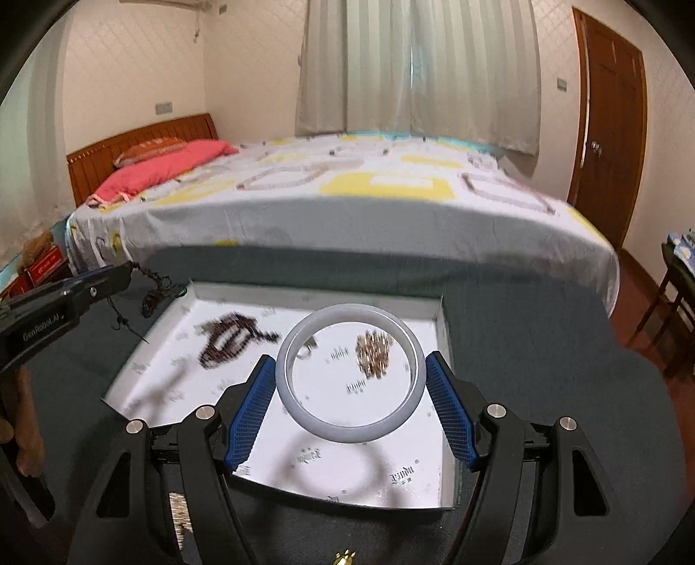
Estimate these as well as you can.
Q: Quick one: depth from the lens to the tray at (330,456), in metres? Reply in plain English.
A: Its depth is about 0.176 meters.
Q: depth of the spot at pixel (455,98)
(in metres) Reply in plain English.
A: Estimated at 1.224 meters.
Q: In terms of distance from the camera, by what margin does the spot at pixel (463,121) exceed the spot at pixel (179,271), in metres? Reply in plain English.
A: Around 0.870 meters deeper.
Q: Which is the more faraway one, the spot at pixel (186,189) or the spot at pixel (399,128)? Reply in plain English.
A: The spot at pixel (399,128) is the farther one.
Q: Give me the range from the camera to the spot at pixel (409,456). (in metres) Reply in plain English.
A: Estimated at 0.173 meters.
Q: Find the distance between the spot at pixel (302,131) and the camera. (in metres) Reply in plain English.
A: Roughly 1.623 meters.
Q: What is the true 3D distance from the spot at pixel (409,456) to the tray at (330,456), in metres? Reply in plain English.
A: Roughly 0.060 meters in a straight line.
